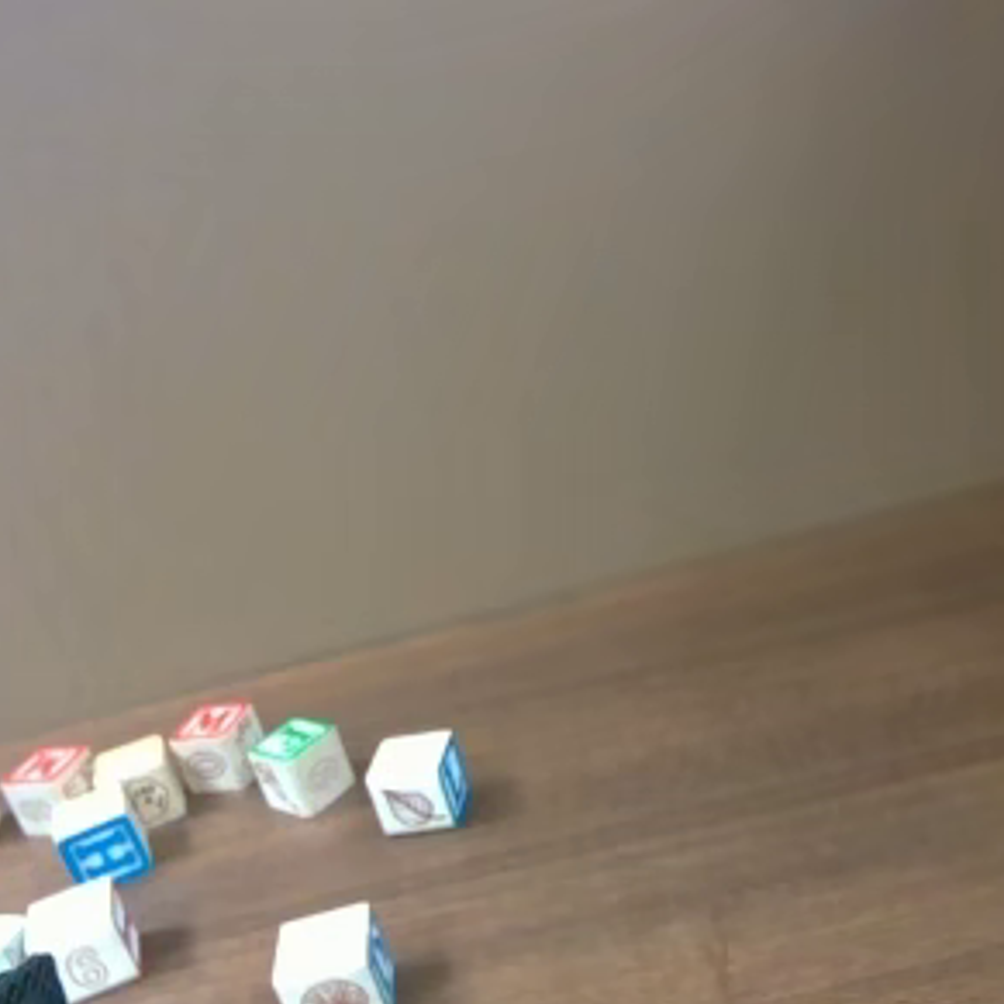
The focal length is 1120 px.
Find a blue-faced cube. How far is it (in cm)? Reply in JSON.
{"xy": [101, 840], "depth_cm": 46.2}
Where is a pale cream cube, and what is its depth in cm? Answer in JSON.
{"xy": [329, 953], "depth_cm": 35.3}
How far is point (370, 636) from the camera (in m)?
0.633
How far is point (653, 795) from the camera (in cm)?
44.4
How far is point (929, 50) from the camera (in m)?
0.550
